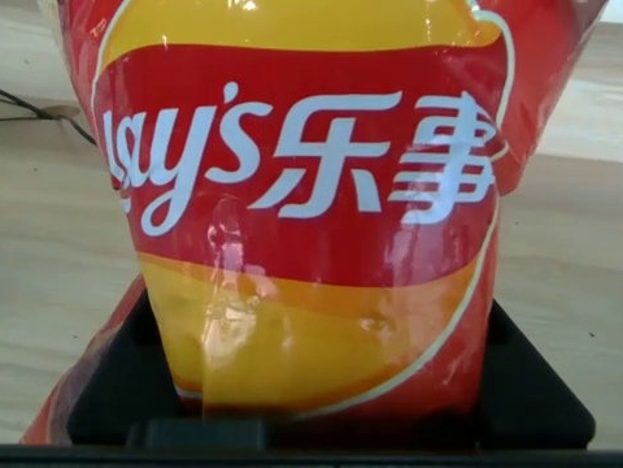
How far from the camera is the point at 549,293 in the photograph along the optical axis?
0.920 ft

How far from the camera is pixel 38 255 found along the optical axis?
0.247 m

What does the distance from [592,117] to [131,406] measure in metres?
0.477

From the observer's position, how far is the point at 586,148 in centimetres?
44.3

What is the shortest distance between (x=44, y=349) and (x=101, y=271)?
0.190 feet

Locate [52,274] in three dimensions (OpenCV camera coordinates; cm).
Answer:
(-15.2, 2.4, 23.6)

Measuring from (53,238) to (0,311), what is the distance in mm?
63

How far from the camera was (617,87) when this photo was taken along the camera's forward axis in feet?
1.319

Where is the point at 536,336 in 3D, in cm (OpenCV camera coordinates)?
(12.7, 5.9, 25.4)

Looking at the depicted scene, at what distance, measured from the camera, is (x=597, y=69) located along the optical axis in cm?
39.1

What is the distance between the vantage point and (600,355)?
0.250 m

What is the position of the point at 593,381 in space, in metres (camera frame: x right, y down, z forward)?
(0.148, 0.078, 0.238)

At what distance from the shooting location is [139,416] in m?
0.068

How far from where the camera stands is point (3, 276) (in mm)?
230

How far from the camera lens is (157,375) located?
7.6 cm
